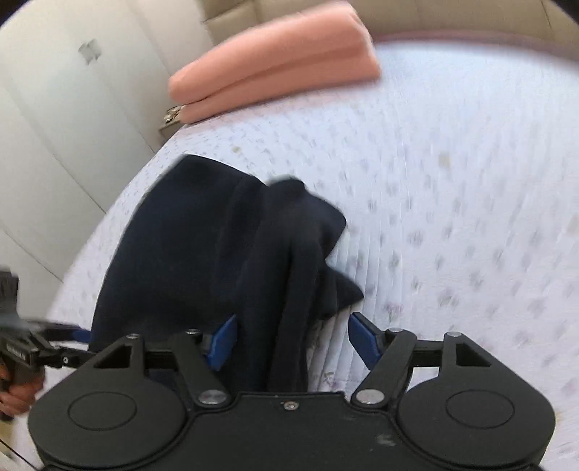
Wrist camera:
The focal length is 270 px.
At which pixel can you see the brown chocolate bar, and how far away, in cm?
I can't answer that: there isn't a brown chocolate bar in the photo.
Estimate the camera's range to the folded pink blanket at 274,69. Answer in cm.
57.1 centimetres
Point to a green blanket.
I'd need a view that shows the green blanket, and this one doesn't.
